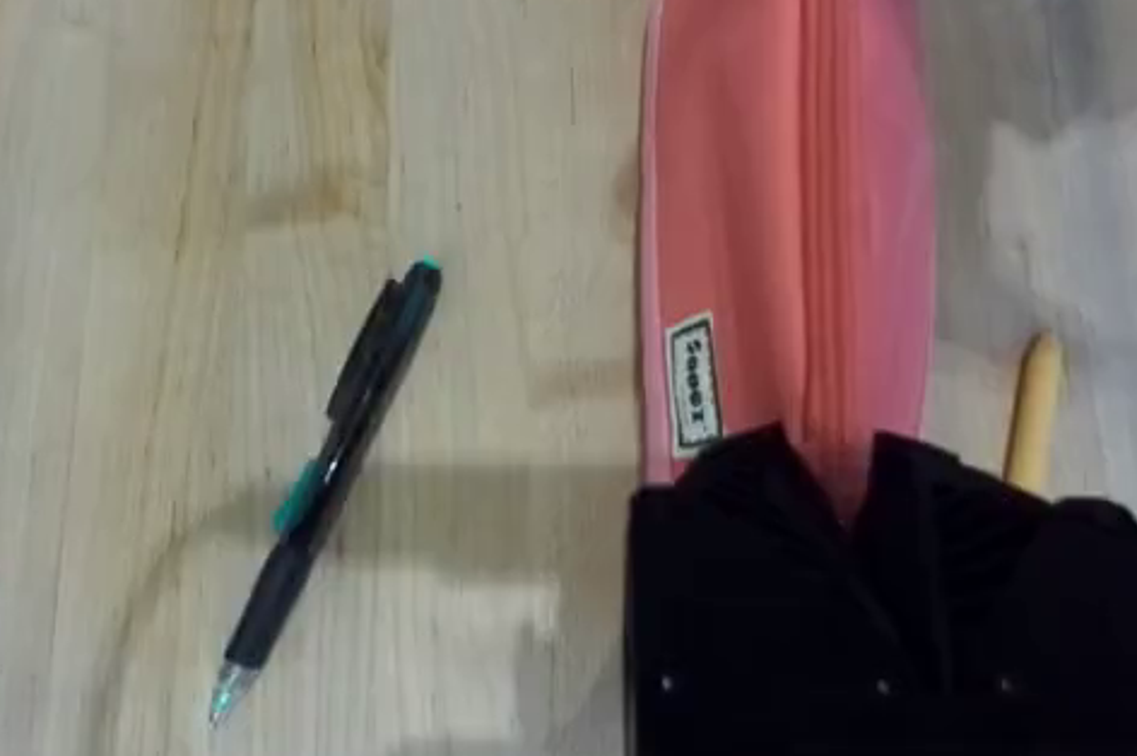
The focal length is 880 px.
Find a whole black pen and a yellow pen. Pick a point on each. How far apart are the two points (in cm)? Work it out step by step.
Whole black pen: pixel (323, 494), depth ~ 25.9 cm
Yellow pen: pixel (1029, 412), depth ~ 27.8 cm
Gap across the image ~ 21.8 cm
Depth gap = 27.8 - 25.9 = 1.9 cm
Total distance = sqrt(gap across the image**2 + depth gap**2) = sqrt(21.8**2 + 1.9**2) = 21.9 cm
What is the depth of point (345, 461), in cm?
26.1
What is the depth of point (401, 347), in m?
0.268
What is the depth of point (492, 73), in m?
0.297
